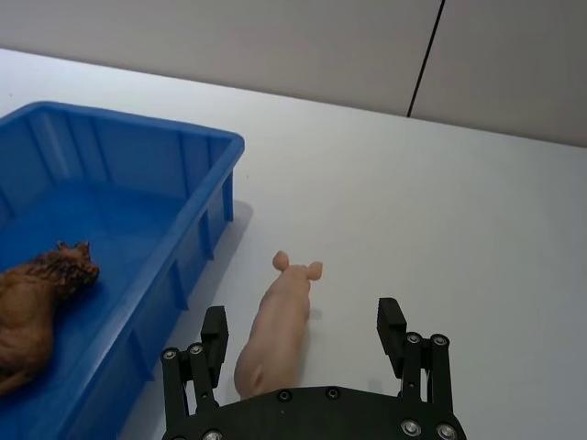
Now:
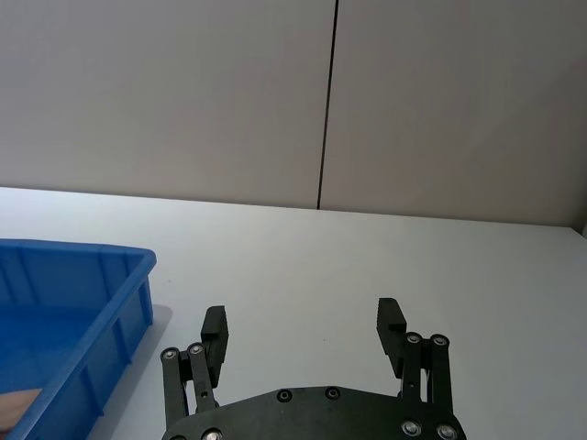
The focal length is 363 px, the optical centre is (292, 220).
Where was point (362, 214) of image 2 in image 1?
[463, 128]
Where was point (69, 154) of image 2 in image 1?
[134, 23]
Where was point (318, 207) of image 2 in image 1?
[409, 115]
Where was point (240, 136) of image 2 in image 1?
[334, 14]
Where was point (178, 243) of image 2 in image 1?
[254, 136]
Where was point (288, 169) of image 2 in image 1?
[385, 63]
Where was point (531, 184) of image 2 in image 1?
out of view
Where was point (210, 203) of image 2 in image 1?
[287, 97]
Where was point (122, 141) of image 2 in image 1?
[194, 11]
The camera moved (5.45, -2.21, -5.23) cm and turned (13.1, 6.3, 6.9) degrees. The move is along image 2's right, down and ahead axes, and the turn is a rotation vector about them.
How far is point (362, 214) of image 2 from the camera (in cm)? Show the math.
Same point in image 1: (463, 128)
Lens distortion: small
Without the rotation = (463, 128) rotated by (-13.1, -6.3, -6.9) degrees = (405, 199)
Parallax in x = 405 - 362 = 43 px
Pixels from centre = 405 - 292 = 113 px
Depth = (focal length × move right - pixels from centre × move ahead) / parallax = (363 × 5.45 - 113 × (-5.23)) / 43 = (1978.35 - (-590.99)) / 43 = 2569.34 / 43 = 59.8 cm
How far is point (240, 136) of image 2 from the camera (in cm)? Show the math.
Same point in image 1: (334, 14)
Lens distortion: small
Without the rotation = (334, 14) rotated by (-13.1, -6.3, -6.9) degrees = (274, 112)
Parallax in x = 274 - 240 = 34 px
Pixels from centre = 274 - 292 = -18 px
Depth = (focal length × move right - pixels from centre × move ahead) / parallax = (363 × 5.45 - (-18) × (-5.23)) / 34 = (1978.35 - 94.14) / 34 = 1884.21 / 34 = 55.4 cm
